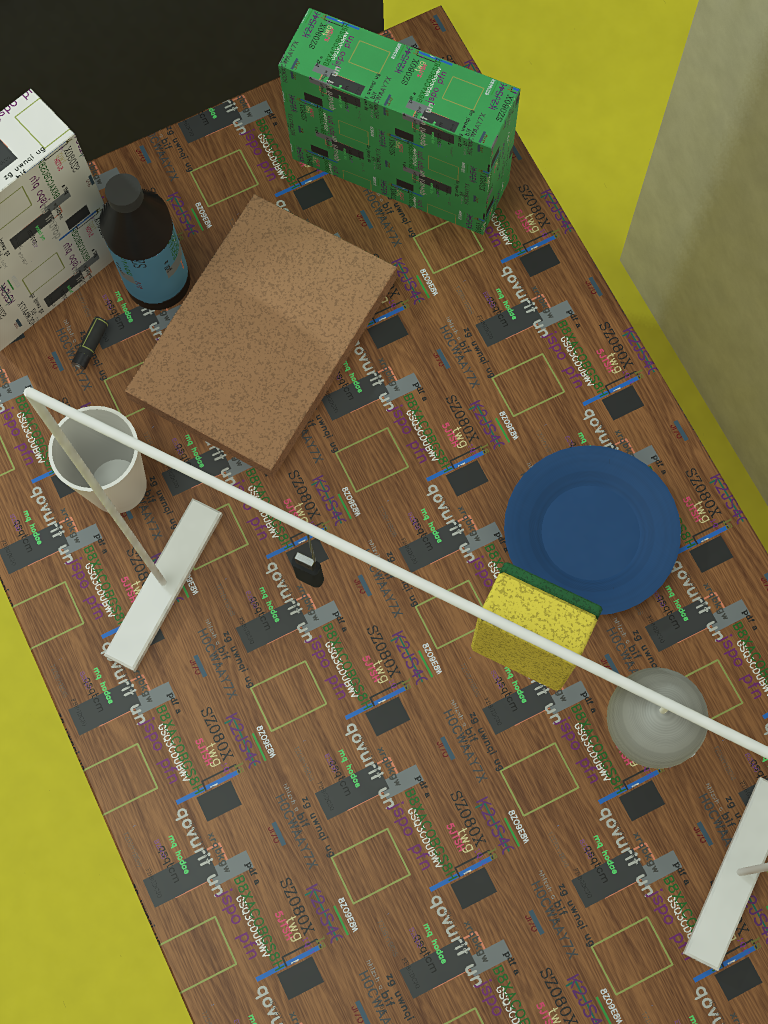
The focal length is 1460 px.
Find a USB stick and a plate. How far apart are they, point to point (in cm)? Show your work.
USB stick: pixel (307, 570), depth ≈ 89.3 cm
Plate: pixel (594, 526), depth ≈ 130.0 cm
Offset in the image plane ≈ 23.6 cm
Depth offset = 130.0 - 89.3 = 40.7 cm
Straight-line distance = sqrt(offset in the image plane^2 + depth offset^2) = sqrt(23.6^2 + 40.7^2) = 47.0 cm
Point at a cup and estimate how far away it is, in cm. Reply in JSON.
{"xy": [101, 460], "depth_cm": 131.9}
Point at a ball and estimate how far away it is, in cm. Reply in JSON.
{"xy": [653, 727], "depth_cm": 79.8}
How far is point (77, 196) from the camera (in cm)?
125.8
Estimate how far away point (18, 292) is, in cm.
130.7
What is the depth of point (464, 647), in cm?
127.6
